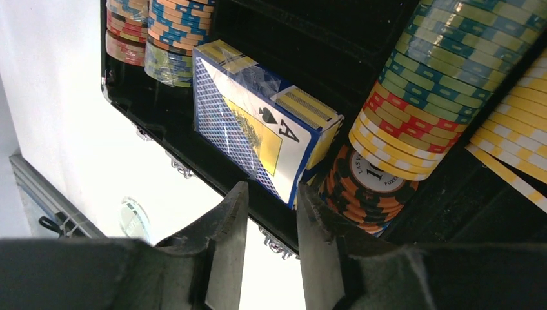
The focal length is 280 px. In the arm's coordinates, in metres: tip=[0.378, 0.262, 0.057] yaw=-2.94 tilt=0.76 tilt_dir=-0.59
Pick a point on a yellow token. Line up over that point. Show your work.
Yellow token: pixel (529, 192)
Going straight down, the gripper lands at: (284, 178)
Gap right in the image ≈ 0.100 m
Gap up in the image ≈ 0.026 m, ignoring height (the point only appears below the landing spot because of the viewpoint)
Image right, in the arm's axes = (cos(yaw), sin(yaw)) = (cos(-2.94), sin(-2.94)) = (-0.980, -0.200)
Image up, in the arm's axes = (-sin(yaw), cos(yaw)) = (0.200, -0.980)
Move = gap right × image right + gap up × image up = 0.100 × (-0.980, -0.200) + 0.026 × (0.200, -0.980) = (-0.093, -0.045) m
New position = tip + move = (0.378, 0.262) + (-0.093, -0.045) = (0.285, 0.217) m
Length of the move = √((-0.093)² + (-0.045)²) = 0.103 m
Lined up already (within 0.02 m)? 0.103 ≥ 0.02, so no
